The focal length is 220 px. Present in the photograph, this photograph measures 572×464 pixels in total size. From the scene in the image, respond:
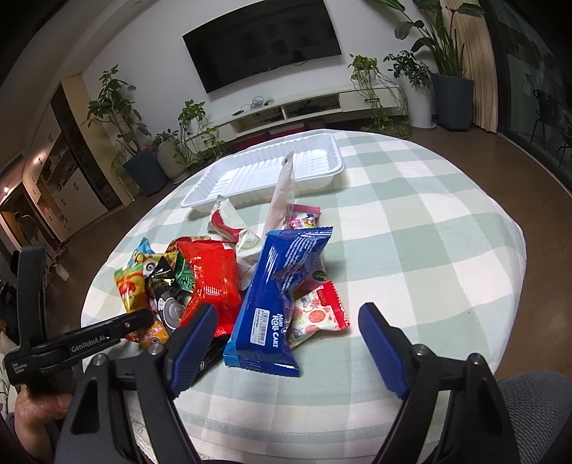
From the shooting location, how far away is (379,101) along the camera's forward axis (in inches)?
56.87

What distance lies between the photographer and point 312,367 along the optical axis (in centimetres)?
14.2

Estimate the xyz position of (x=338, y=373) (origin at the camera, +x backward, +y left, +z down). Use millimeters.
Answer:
(-133, -37, 89)

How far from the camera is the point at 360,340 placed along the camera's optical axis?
14.6 centimetres

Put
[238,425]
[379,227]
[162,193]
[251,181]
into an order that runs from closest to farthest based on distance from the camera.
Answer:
[238,425] → [379,227] → [251,181] → [162,193]

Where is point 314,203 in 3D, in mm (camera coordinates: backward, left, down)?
(-284, -37, -57)

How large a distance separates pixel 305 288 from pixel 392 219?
12.6 centimetres

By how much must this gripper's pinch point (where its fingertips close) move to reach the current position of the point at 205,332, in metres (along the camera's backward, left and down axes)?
(0.036, 0.040, 0.005)

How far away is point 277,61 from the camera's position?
148.4 cm

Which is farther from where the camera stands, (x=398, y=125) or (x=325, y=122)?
(x=325, y=122)

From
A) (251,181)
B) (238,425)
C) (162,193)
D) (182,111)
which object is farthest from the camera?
(162,193)

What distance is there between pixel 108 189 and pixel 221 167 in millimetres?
2891

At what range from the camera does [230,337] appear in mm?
155

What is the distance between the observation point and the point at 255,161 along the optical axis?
45.0 centimetres

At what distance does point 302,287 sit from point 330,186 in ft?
0.580

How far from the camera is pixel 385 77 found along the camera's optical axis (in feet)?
4.468

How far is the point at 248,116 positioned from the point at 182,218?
189.7 cm

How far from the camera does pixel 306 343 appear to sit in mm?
158

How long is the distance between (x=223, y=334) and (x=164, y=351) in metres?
0.093

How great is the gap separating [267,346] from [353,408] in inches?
2.92

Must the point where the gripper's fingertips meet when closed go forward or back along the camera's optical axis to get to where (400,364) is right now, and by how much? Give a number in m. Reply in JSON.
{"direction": "back", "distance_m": 0.065}

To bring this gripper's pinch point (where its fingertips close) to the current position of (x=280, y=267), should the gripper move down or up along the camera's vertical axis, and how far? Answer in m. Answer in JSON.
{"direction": "up", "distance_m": 0.022}

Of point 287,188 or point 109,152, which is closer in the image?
point 287,188

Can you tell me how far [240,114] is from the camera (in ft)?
5.745

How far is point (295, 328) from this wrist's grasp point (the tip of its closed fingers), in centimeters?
3.6

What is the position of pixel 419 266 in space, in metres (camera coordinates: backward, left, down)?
(-0.172, -0.120, 0.018)

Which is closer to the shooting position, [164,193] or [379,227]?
[379,227]
